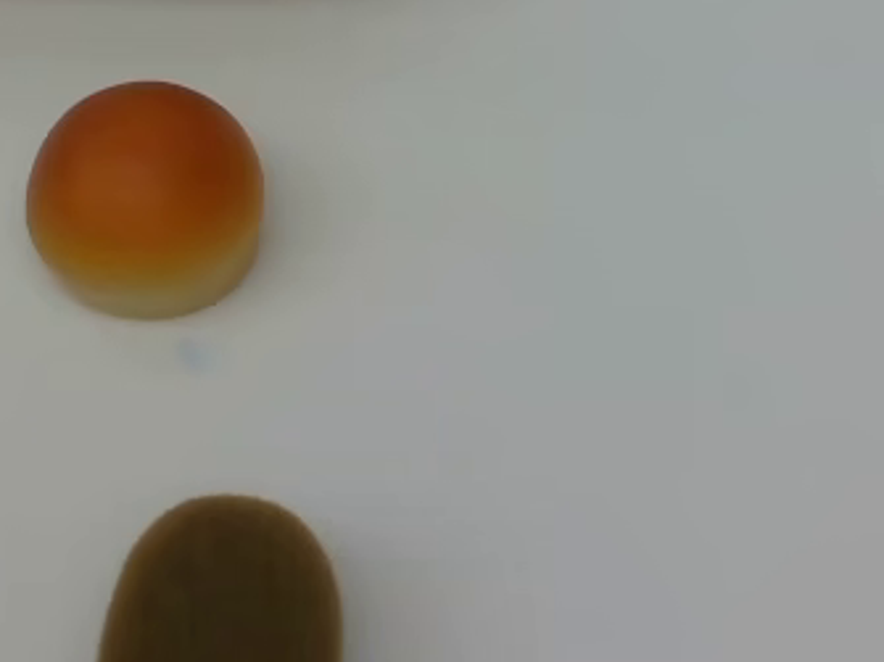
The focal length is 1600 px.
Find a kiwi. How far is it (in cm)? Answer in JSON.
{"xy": [217, 618], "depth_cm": 34.7}
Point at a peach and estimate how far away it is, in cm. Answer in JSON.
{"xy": [143, 199], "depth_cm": 42.6}
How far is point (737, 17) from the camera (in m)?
0.541
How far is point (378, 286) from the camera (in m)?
0.461
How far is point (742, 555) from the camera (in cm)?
41.0
